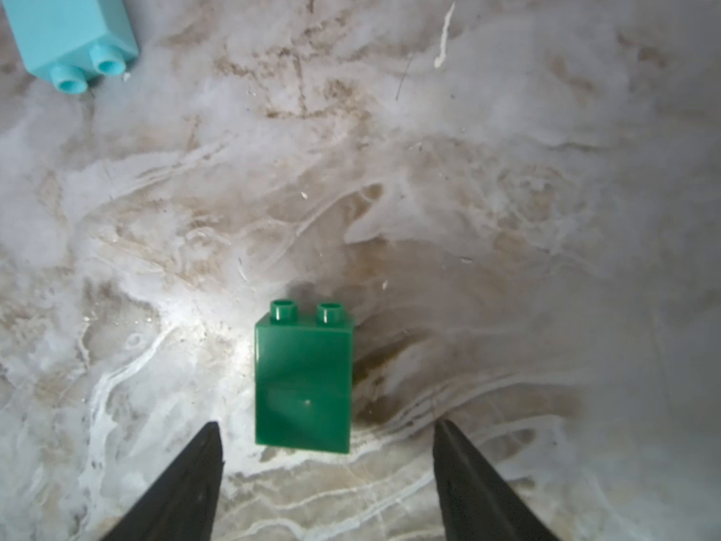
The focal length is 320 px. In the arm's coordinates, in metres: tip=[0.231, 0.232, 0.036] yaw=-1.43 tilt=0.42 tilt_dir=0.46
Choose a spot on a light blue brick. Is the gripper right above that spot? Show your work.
Light blue brick: pixel (63, 6)
Spot straight below the gripper: (334, 427)
Gap right in the image ≈ -0.086 m
Gap up in the image ≈ 0.122 m
Image right, in the arm's axes = (cos(yaw), sin(yaw)) = (cos(-1.43), sin(-1.43)) = (0.140, -0.990)
Image up, in the arm's axes = (-sin(yaw), cos(yaw)) = (0.990, 0.140)
Move = gap right × image right + gap up × image up = -0.086 × (0.140, -0.990) + 0.122 × (0.990, 0.140) = (0.109, 0.102) m
Goal = tip + move = (0.231, 0.232) + (0.109, 0.102) = (0.340, 0.334) m
Length of the move = √(0.109² + 0.102²) = 0.149 m
Lined up (within 0.02 m)? 0.149 ≥ 0.02, so no
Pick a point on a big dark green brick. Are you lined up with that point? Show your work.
Big dark green brick: pixel (303, 347)
Spot straight below the gripper: (334, 427)
Gap right in the image ≈ -0.010 m
Gap up in the image ≈ 0.024 m
Image right, in the arm's axes = (cos(yaw), sin(yaw)) = (cos(-1.43), sin(-1.43)) = (0.140, -0.990)
Image up, in the arm's axes = (-sin(yaw), cos(yaw)) = (0.990, 0.140)
Move = gap right × image right + gap up × image up = -0.010 × (0.140, -0.990) + 0.024 × (0.990, 0.140) = (0.022, 0.013) m
Goal = tip + move = (0.231, 0.232) + (0.022, 0.013) = (0.253, 0.245) m
Length of the move = √(0.022² + 0.013²) = 0.026 m
Lined up (within 0.02 m)? 0.026 ≥ 0.02, so no
